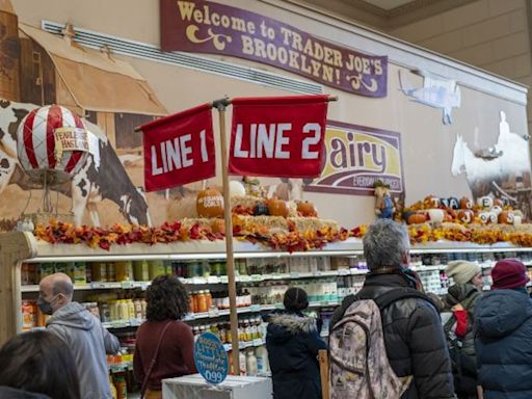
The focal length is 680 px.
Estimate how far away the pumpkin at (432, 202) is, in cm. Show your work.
Edges: (423, 201), (440, 201)
Real size ~ 26.0 cm
Size in pixels = 440 - 423 = 17 px
Distance from the camera = focal length * real size / size in pixels = 680 * 26.0 / 17 = 1040.0 cm
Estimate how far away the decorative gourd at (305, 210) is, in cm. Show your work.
Edges: (297, 210), (316, 210)
Real size ~ 22.9 cm
Size in pixels = 316 - 297 = 19 px
Distance from the camera = focal length * real size / size in pixels = 680 * 22.9 / 19 = 819.6 cm
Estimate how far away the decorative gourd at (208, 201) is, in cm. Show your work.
Edges: (209, 188), (209, 217)
Real size ~ 31.7 cm
Size in pixels = 217 - 188 = 29 px
Distance from the camera = focal length * real size / size in pixels = 680 * 31.7 / 29 = 743.3 cm
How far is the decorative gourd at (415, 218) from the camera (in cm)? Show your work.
Edges: (407, 220), (427, 218)
Real size ~ 29.1 cm
Size in pixels = sqrt((427 - 407)**2 + (220 - 218)**2) = 20 px
Distance from the camera = focal length * real size / size in pixels = 680 * 29.1 / 20 = 989.4 cm
